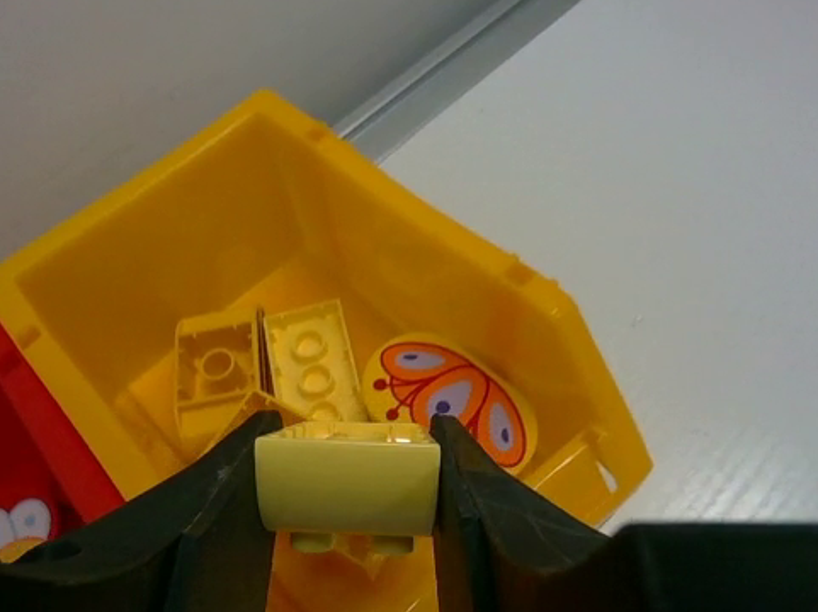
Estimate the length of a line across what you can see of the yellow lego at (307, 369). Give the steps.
Actual size ~ 3.1 cm
Opposite edges: (273, 377), (352, 359)
Size in pixels = sqrt((352 - 273)**2 + (377 - 359)**2) = 81 px
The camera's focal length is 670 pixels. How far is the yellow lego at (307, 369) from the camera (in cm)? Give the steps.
Distance from the camera = focal length * actual size / size in pixels = 670 * 3.1 / 81 = 25.6 cm
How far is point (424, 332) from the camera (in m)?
0.231
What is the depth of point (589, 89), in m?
0.324
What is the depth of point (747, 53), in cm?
31.9
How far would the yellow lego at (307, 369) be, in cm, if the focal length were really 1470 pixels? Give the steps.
Distance from the camera = focal length * actual size / size in pixels = 1470 * 3.1 / 81 = 56.3 cm
